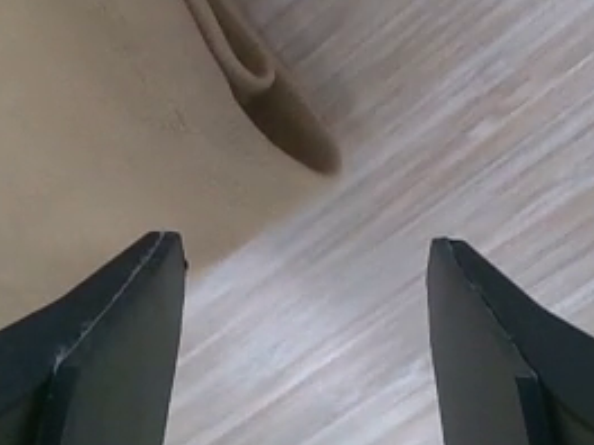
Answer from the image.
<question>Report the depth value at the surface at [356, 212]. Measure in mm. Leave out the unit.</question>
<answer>192</answer>
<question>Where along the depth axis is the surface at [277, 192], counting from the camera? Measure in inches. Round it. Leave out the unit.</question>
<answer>8</answer>
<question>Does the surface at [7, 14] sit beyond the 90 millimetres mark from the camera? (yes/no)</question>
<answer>yes</answer>
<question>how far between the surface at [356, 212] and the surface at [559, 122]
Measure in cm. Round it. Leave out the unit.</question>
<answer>5</answer>
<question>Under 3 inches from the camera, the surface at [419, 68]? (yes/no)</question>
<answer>no</answer>
